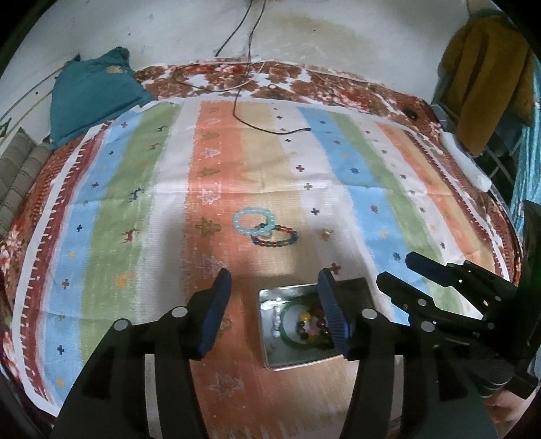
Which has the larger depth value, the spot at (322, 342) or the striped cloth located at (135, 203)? the striped cloth located at (135, 203)
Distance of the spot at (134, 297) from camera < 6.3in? no
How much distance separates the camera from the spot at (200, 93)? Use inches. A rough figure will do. roughly 23in
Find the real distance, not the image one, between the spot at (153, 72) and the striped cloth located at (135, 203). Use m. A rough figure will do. roughly 0.74m
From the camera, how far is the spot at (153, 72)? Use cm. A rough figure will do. roughly 61cm
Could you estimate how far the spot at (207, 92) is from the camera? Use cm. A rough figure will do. roughly 60cm
